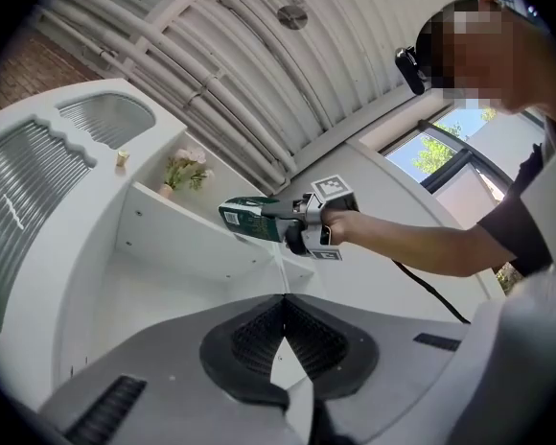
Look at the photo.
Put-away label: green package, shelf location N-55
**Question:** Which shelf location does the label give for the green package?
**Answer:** Location N-55

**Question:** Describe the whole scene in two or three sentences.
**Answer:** A person with a blurred face reaches out with a hand-held gripper that has black-and-white markers on it and carries a green package. A white shelf unit with a small flowering plant stands beside them, under a pale ceiling with pipes. Part of a brick wall shows on one side, and windows with sky and greenery show on the other.

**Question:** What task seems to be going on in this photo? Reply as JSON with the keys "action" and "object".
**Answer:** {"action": "moving an item with a hand-held gripper near a white shelf unit", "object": "green package"}

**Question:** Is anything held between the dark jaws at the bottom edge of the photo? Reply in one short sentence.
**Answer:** No, those jaws appear to be empty.

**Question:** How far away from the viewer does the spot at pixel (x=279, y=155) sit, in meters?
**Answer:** 1.171 m

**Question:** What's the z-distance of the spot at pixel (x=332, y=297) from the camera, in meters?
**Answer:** 0.855 m

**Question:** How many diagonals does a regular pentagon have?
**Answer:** Five diagonals

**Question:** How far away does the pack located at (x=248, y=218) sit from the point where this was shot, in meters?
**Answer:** 0.322 m

